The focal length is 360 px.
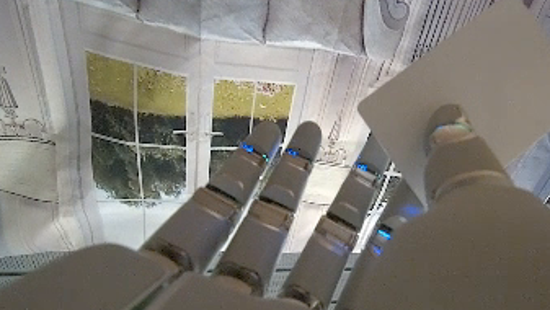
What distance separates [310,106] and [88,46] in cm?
36.9

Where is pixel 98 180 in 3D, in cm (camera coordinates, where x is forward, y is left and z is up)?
(74.7, 31.0, -5.0)

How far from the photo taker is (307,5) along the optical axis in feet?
2.149

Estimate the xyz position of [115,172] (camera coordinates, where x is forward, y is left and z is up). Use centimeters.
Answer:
(73.9, 27.9, -3.6)

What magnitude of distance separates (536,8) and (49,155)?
98.3 centimetres

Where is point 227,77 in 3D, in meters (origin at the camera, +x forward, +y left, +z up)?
(0.680, 0.073, 0.118)

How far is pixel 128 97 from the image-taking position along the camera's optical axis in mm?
680

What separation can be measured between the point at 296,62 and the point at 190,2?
191 millimetres

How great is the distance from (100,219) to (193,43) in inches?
15.73

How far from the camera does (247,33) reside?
0.647m

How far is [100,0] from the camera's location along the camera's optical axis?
0.632 metres

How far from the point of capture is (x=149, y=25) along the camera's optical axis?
2.089 feet

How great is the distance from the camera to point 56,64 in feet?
2.220

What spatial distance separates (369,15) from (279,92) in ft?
0.683

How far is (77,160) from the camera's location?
0.737m

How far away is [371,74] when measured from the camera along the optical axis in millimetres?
740

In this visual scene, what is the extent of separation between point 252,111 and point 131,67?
198 millimetres

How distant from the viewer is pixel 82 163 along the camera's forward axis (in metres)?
0.737
